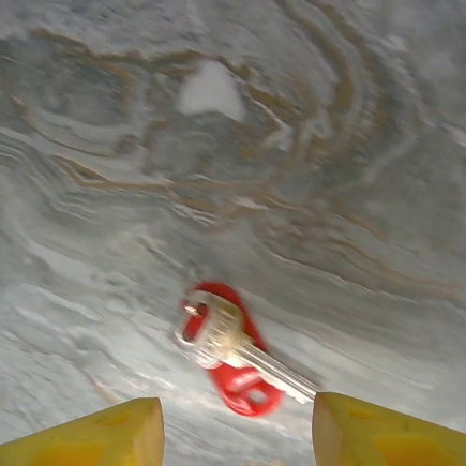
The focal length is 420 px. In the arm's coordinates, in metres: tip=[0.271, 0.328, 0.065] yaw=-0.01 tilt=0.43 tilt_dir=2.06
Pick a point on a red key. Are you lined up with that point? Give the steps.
Red key: at (250, 396)
Going straight down, the gripper lands at: (268, 354)
Gap right in the image ~ -0.007 m
Gap up in the image ~ -0.014 m
Image right, in the arm's axes = (cos(yaw), sin(yaw)) = (cos(-0.01), sin(-0.01)) = (1.000, -0.010)
Image up, in the arm's axes = (-sin(yaw), cos(yaw)) = (0.010, 1.000)
Move = gap right * image right + gap up * image up = -0.007 * (1.000, -0.010) + (-0.014) * (0.010, 1.000) = (-0.007, -0.014) m
New position = tip + move = (0.271, 0.328) + (-0.007, -0.014) = (0.264, 0.314) m
Distance to move = sqrt((-0.007)**2 + (-0.014)**2) = 0.016 m
Lined up (within 0.02 m)? 0.016 < 0.02, so yes
